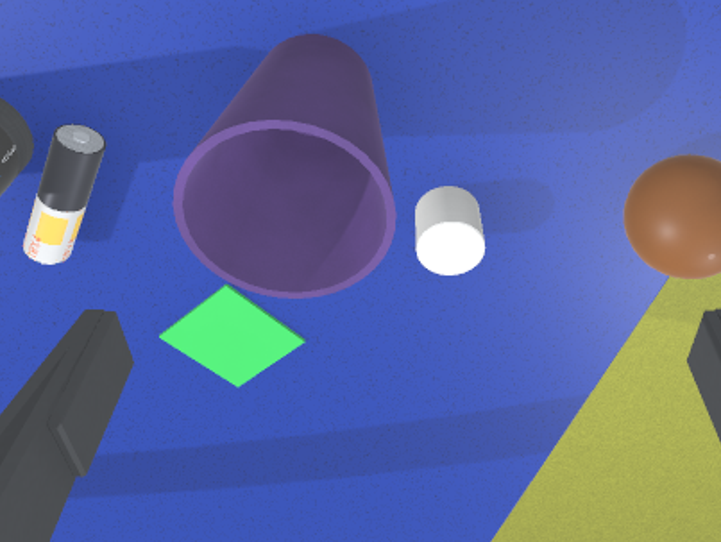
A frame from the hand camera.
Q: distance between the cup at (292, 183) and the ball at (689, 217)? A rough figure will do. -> 7in
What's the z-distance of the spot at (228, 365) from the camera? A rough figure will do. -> 16in
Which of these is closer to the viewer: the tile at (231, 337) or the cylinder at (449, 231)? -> The cylinder
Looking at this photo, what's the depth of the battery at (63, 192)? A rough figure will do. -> 12in
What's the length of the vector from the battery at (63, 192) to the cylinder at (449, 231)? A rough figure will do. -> 7in
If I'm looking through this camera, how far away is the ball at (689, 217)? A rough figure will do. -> 11in
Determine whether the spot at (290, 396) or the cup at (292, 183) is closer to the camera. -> The cup at (292, 183)
